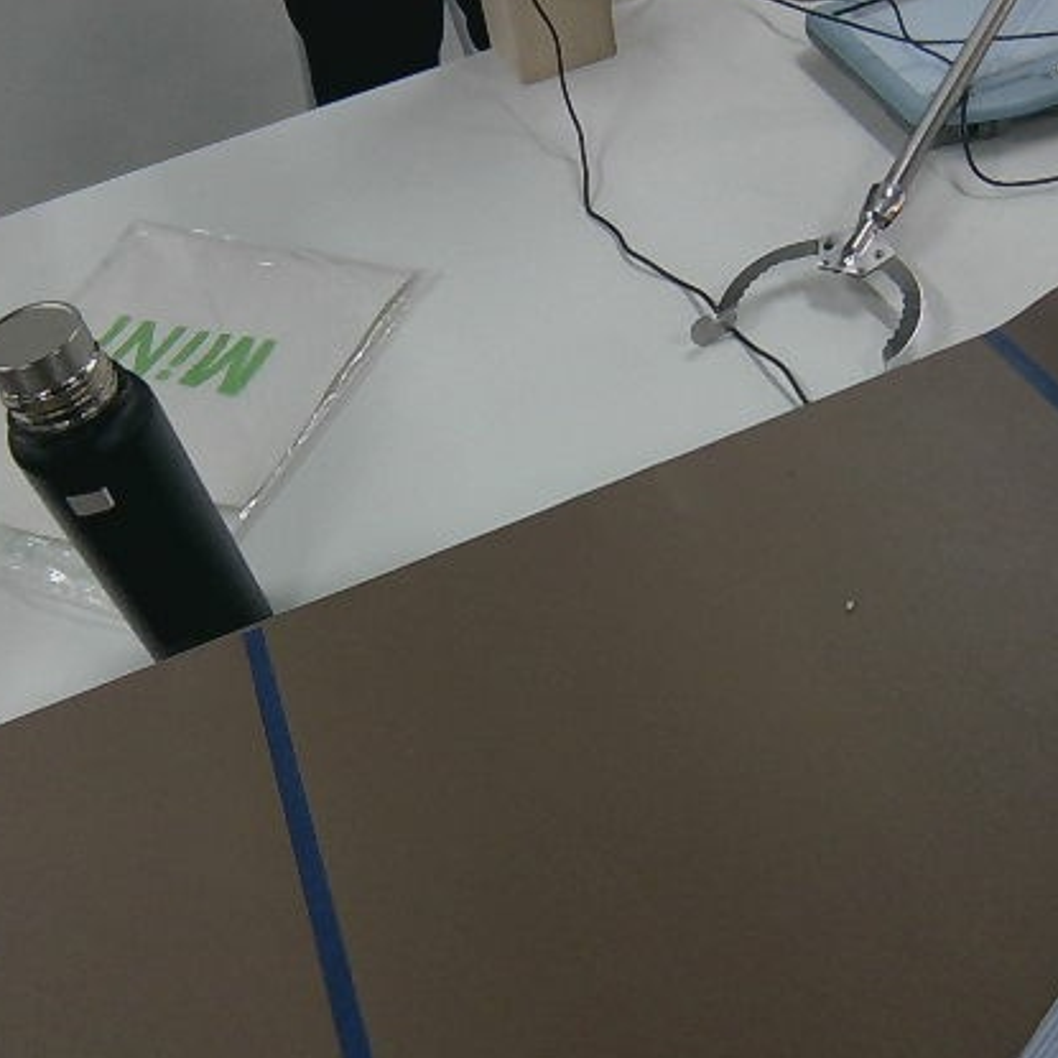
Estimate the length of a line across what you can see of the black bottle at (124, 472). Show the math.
Actual size ≈ 6.6 cm
Edge pixels: (55, 511), (180, 442)
Apparent size = sqrt((180 - 55)^2 + (511 - 442)^2) = 143 px
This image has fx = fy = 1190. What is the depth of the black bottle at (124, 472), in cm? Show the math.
Distance from the camera = focal length * actual size / apparent size = 1190 * 6.6 / 143 = 54.9 cm
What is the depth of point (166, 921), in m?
0.472
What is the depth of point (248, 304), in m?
0.917
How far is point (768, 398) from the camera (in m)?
0.766
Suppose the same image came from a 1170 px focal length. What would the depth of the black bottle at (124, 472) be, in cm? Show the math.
Distance from the camera = focal length * actual size / apparent size = 1170 * 6.6 / 143 = 54.0 cm
